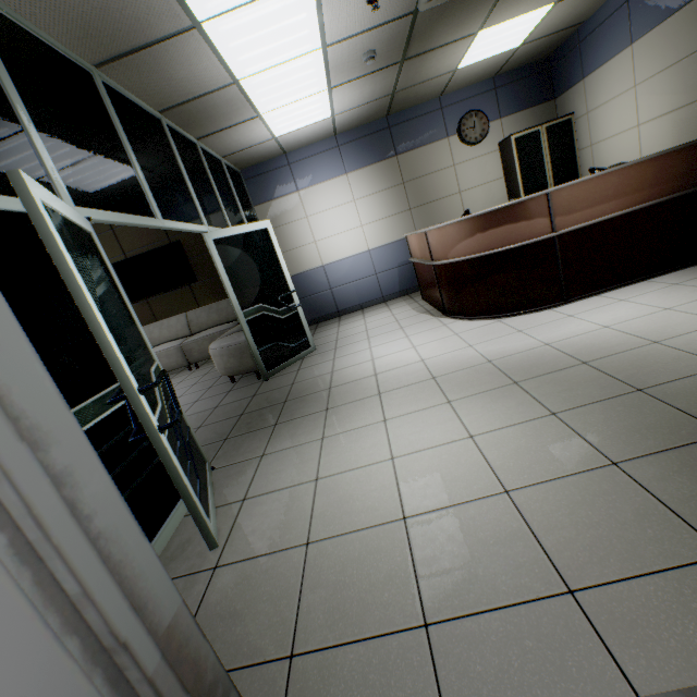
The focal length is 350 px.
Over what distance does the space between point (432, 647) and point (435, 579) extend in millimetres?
235

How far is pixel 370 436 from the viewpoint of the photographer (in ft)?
8.21

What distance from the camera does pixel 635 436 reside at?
172cm

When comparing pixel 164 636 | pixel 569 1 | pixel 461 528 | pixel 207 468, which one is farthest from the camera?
pixel 569 1

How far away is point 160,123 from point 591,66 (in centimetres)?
630

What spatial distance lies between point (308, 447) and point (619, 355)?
2.33m

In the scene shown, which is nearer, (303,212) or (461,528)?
(461,528)

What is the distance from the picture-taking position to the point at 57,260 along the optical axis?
147cm

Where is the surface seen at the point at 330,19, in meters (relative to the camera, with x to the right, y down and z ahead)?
(-0.17, -3.08, 3.25)

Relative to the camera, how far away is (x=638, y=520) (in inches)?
52.2

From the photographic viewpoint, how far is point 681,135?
4.38 m

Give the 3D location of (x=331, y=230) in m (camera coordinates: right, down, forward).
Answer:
(-0.34, -2.38, 7.02)

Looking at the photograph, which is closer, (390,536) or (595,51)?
(390,536)

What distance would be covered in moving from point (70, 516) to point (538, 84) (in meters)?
8.58

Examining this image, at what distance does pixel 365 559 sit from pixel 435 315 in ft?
13.1

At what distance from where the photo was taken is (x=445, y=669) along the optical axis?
1079 mm

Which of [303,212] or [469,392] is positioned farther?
[303,212]

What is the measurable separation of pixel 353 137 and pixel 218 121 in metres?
2.92

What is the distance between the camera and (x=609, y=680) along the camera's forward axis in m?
0.94

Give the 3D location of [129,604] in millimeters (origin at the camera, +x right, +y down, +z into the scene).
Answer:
(-416, 487, 661)

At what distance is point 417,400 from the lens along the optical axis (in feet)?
9.16

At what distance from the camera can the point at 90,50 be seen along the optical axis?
269 centimetres

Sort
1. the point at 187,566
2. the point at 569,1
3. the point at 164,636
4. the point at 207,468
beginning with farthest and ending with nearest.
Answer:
the point at 569,1 > the point at 207,468 > the point at 187,566 > the point at 164,636
